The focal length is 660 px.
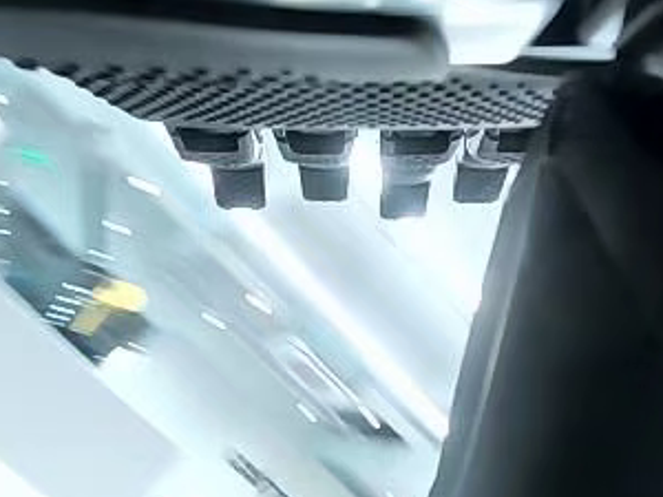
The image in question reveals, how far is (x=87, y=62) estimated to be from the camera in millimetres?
64

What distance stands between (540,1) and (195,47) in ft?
0.10

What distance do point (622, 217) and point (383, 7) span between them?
24 mm

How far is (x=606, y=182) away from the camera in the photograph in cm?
4.8

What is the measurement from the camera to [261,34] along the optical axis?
0.06 metres

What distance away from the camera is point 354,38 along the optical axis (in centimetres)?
5.5

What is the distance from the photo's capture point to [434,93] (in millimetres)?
76

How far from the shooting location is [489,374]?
0.06 meters

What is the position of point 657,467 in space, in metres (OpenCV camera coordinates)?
(0.025, 0.017, 0.047)

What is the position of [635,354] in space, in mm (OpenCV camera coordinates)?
(23, 8, 47)

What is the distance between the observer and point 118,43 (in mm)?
59

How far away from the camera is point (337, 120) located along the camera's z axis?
95mm

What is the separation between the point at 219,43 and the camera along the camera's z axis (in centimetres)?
5.8

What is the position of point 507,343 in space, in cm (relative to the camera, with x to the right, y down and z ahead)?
(1.5, 0.8, 5.6)
